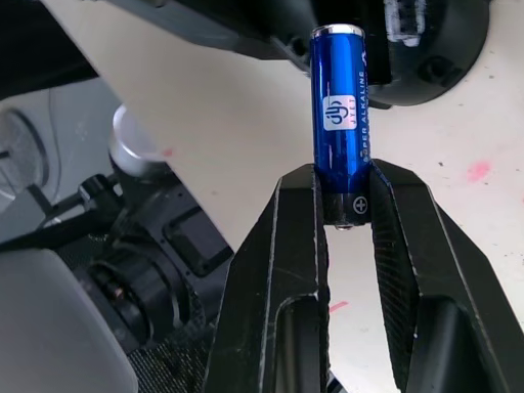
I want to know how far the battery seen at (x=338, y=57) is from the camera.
9.9 cm
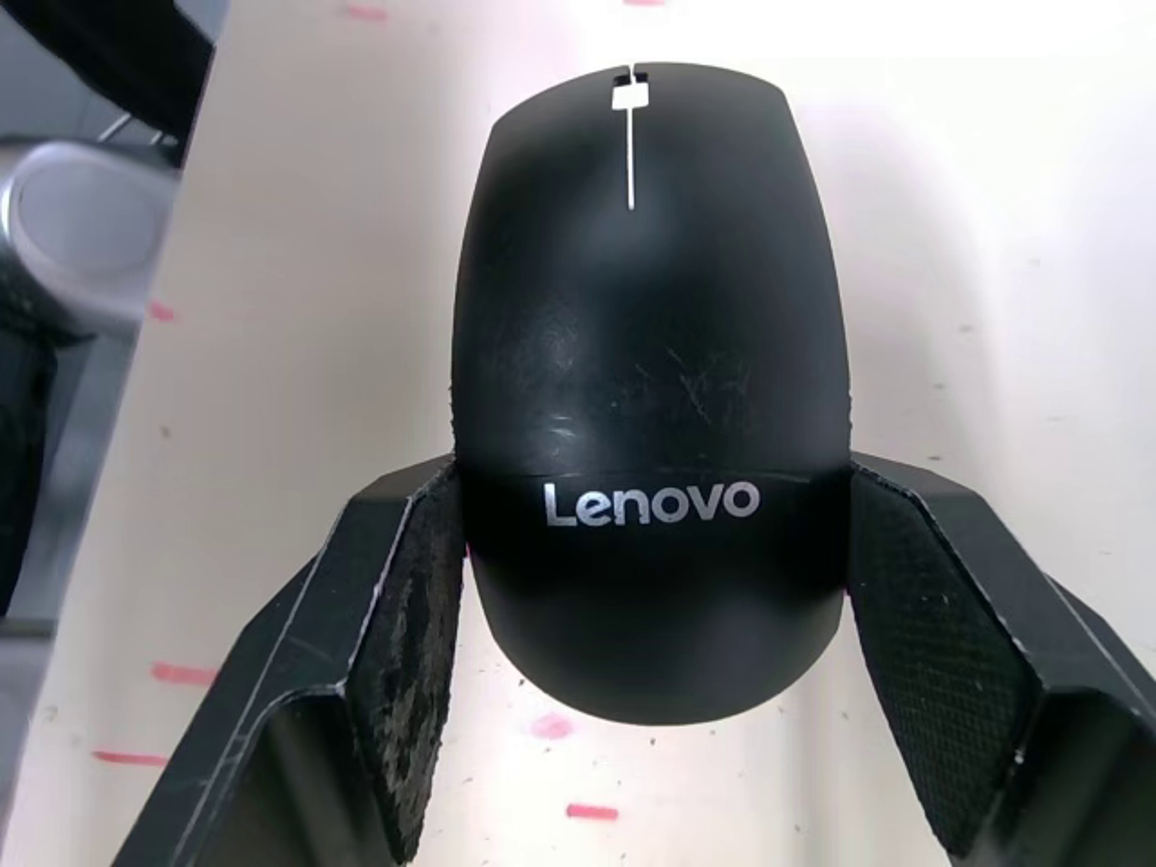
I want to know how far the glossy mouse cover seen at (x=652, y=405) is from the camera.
8.8 cm
